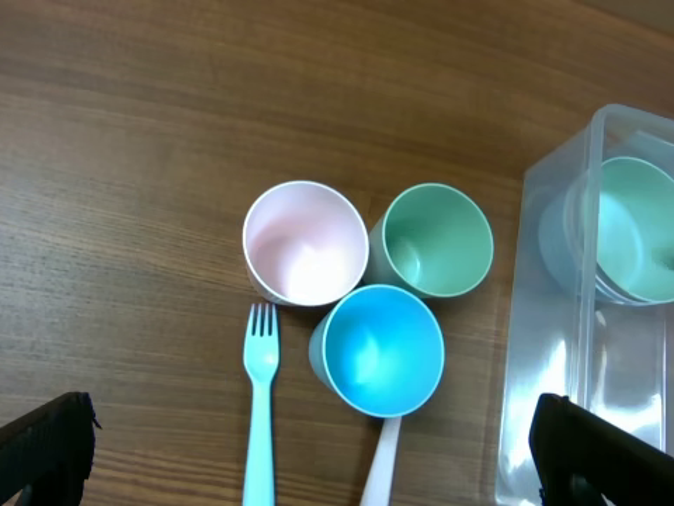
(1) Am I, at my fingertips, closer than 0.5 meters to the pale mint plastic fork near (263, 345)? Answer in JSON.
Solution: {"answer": true}
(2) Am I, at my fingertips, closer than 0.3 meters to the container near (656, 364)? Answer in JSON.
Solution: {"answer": false}
